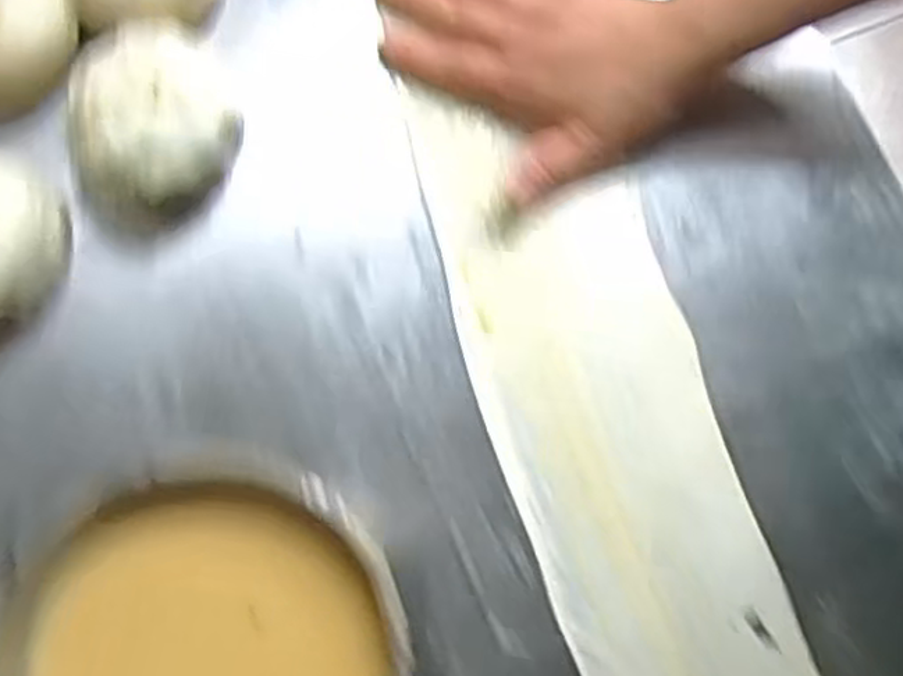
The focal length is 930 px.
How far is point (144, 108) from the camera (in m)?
0.43
